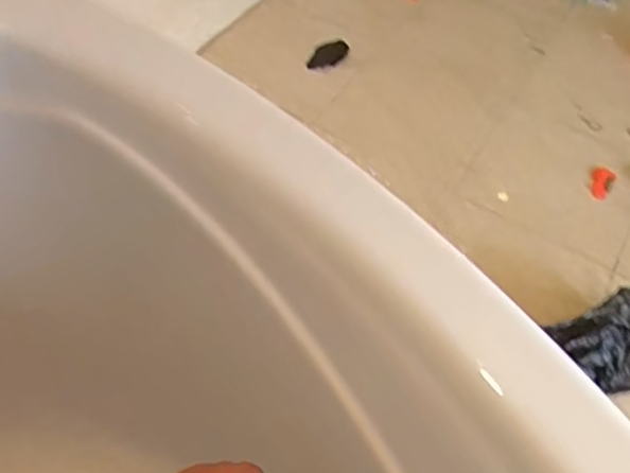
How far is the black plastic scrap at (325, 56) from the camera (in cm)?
133.7
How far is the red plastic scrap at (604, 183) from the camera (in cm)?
117.6
